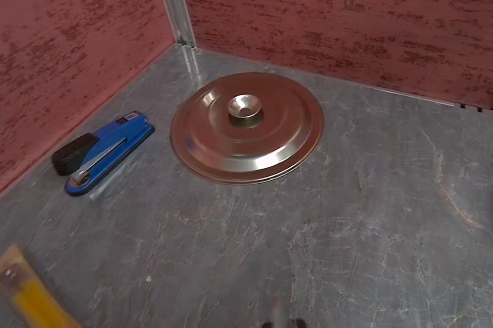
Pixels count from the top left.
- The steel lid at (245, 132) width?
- about 25.9 cm
